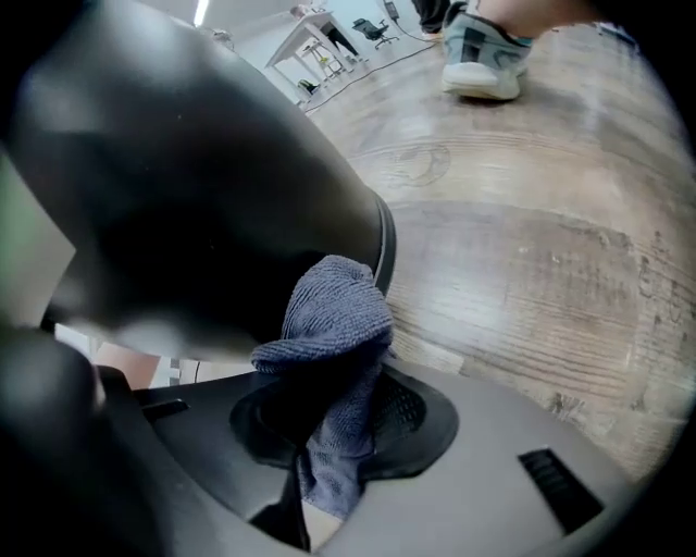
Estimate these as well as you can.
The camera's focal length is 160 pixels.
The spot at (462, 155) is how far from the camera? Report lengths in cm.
around 11.1 centimeters
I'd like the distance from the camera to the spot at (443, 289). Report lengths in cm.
around 9.7 centimeters
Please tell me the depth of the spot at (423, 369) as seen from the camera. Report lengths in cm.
around 7.2 centimeters
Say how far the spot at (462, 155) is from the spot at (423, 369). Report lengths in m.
around 0.176 meters
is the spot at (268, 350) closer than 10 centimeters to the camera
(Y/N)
Y
